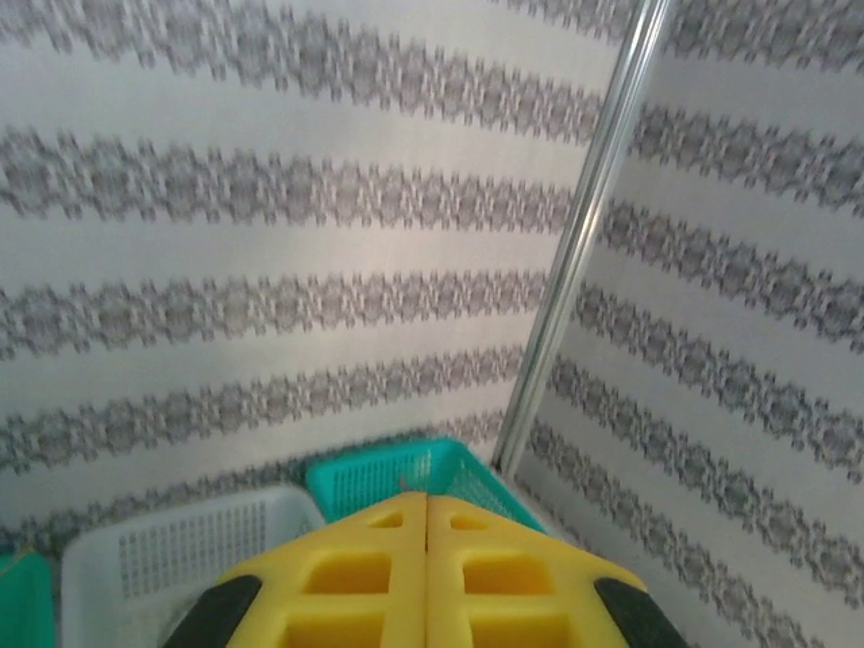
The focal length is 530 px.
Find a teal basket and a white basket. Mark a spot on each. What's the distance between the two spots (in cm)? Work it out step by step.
Teal basket: pixel (348, 482), depth: about 76.2 cm
White basket: pixel (132, 573), depth: about 59.2 cm
Difference in the image plane: about 22.7 cm
Depth difference = 76.2 - 59.2 = 17.0 cm
Straight-line distance = sqrt(difference in the image plane^2 + depth difference^2) = sqrt(22.7^2 + 17.0^2) = 28.4 cm
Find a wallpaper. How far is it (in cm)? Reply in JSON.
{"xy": [697, 444], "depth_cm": 72.9}
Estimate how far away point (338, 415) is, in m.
0.750
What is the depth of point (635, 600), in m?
0.060
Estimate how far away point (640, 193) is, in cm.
75.9
